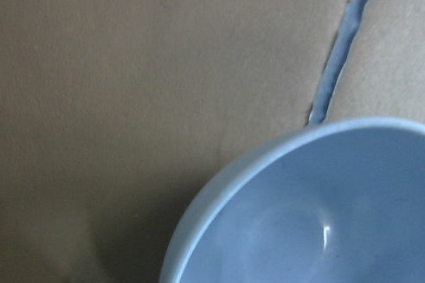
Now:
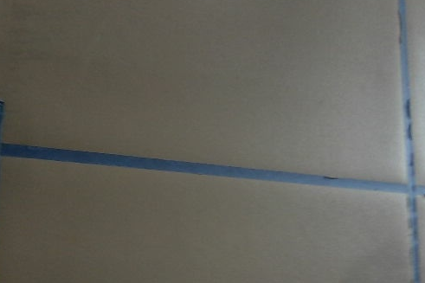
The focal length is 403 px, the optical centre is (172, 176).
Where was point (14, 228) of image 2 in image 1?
out of view
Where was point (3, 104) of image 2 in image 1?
out of view
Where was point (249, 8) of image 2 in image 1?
out of view
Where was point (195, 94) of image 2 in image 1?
out of view
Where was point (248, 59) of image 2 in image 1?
out of view
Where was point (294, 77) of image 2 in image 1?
out of view
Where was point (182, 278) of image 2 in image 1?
out of view
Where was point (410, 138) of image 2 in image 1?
out of view
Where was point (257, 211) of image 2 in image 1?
out of view
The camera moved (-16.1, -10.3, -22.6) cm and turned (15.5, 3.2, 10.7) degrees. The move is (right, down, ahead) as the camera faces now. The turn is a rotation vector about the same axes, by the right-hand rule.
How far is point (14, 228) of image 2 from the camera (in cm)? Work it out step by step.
In image 1: out of view, so can't triangulate
Estimated depth: about 30.9 cm
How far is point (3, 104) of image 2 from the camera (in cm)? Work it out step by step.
In image 1: out of view, so can't triangulate
Estimated depth: about 31.5 cm
